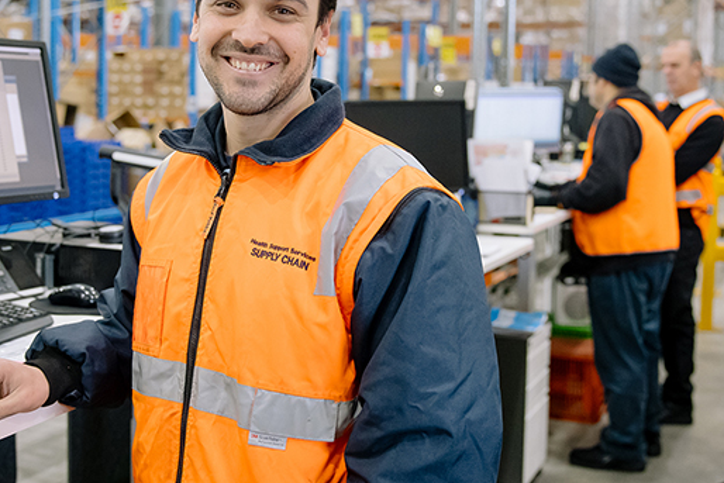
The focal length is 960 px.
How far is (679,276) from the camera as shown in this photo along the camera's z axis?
184 inches

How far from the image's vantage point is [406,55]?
1054cm

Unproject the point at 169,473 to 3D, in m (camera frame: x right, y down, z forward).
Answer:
(-0.29, 0.35, 1.47)

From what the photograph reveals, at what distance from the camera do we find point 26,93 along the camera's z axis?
7.86 ft

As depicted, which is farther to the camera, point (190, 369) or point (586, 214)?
point (586, 214)

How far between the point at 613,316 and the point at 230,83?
2823mm

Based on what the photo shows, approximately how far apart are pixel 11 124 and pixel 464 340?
150 centimetres

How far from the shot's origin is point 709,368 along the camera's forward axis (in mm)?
5722

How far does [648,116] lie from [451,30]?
5.69m

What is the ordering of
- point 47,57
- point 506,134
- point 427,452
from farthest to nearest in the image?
point 506,134 → point 47,57 → point 427,452

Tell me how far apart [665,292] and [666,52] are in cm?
136

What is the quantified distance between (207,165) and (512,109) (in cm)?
460

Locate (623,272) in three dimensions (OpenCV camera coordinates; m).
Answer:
(1.06, 0.12, 3.97)

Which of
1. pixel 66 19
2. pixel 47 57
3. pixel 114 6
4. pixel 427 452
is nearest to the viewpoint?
pixel 427 452

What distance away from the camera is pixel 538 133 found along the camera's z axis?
5957 millimetres

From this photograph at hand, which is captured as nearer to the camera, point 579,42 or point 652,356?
point 652,356

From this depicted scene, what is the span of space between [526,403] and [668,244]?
3.12ft

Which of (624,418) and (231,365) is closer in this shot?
(231,365)

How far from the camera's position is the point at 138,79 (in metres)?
7.34

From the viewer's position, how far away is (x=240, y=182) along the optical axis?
1.47 m

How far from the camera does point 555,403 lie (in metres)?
4.68

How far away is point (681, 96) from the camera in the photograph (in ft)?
16.8

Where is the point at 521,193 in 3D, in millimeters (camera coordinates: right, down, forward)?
(666, -201, 4034)
